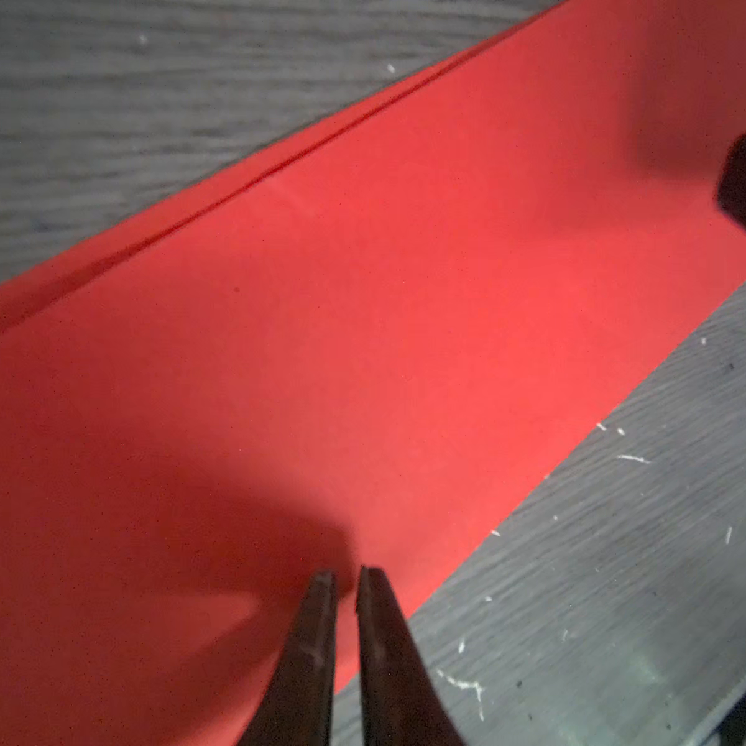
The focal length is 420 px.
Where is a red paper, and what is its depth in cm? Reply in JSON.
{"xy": [40, 511], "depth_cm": 6.7}
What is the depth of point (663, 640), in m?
0.180
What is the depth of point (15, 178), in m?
0.061
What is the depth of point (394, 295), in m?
0.088
